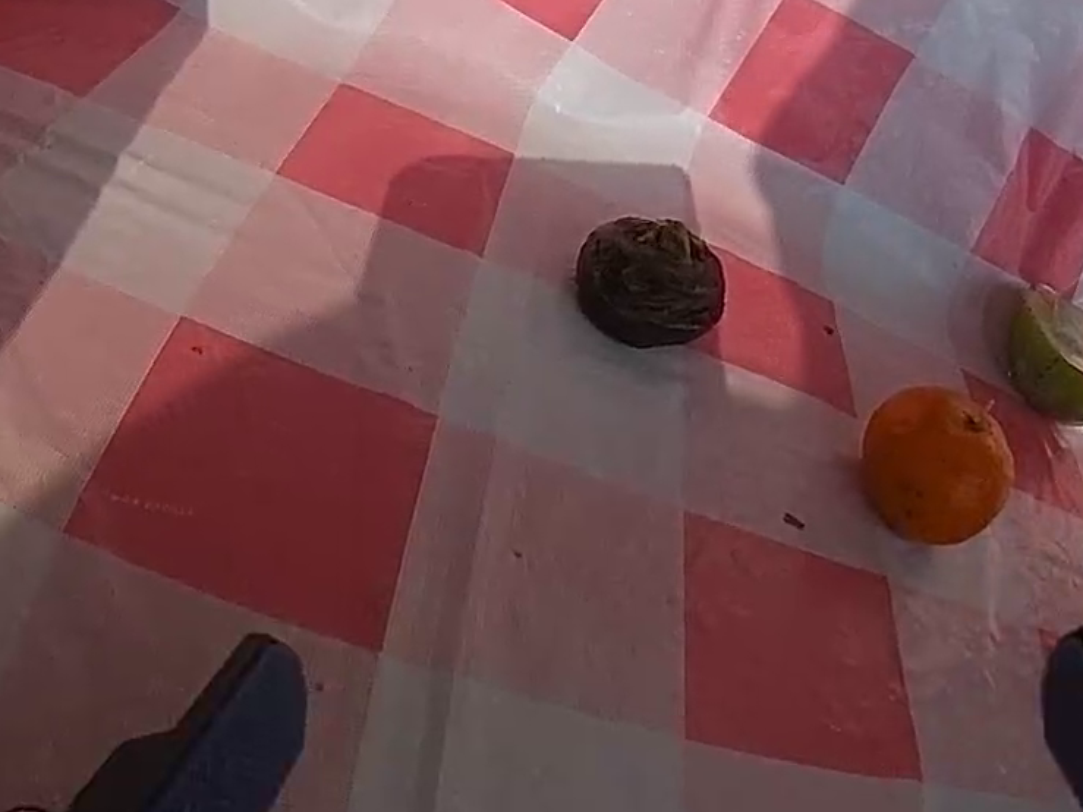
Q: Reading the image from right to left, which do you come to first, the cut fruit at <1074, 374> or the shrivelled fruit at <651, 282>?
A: The cut fruit
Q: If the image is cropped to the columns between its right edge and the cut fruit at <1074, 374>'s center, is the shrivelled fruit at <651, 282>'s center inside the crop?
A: No
